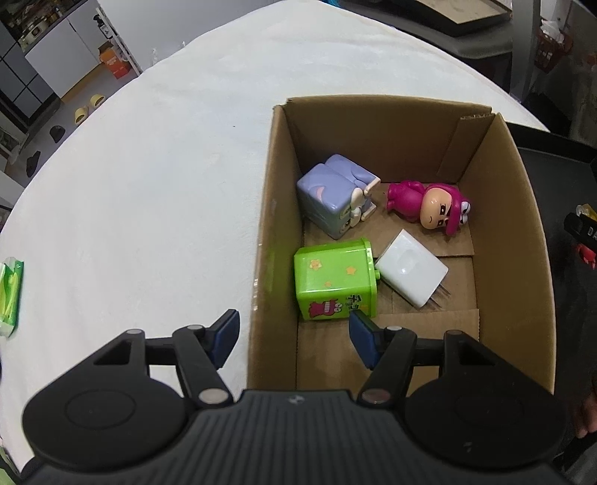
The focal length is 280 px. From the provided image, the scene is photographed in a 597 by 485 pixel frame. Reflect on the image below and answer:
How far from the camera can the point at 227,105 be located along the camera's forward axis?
0.32 m

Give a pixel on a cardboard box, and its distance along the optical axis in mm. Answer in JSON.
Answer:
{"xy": [373, 123], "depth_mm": 166}

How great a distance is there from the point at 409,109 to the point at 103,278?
32.8 centimetres

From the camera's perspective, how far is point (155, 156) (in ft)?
1.02

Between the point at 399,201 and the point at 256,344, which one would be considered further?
the point at 399,201

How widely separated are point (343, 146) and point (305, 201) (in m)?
0.05

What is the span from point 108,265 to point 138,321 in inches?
3.38

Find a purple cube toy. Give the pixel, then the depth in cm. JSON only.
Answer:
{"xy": [332, 198], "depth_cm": 17.8}

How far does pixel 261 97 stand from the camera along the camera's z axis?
1.019ft

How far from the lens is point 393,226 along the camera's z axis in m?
0.21

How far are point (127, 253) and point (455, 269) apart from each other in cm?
31.3

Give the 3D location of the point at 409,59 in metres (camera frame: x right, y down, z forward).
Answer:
(0.159, -0.263, 0.294)

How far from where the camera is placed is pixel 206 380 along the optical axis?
6.6 cm

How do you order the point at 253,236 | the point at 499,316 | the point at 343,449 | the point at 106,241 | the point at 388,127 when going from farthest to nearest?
the point at 106,241 > the point at 253,236 > the point at 388,127 > the point at 499,316 > the point at 343,449

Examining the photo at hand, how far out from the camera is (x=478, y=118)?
13.8cm

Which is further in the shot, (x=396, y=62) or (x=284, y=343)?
(x=396, y=62)

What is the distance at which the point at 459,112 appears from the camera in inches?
5.53

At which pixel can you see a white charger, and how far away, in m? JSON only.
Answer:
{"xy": [410, 276], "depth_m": 0.175}

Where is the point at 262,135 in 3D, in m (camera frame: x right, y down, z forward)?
(-0.035, -0.124, 0.283)

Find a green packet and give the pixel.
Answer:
[9,295]

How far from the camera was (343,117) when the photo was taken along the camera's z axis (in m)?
0.17

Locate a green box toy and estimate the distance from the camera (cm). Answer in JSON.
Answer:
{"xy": [332, 280], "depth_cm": 15.9}
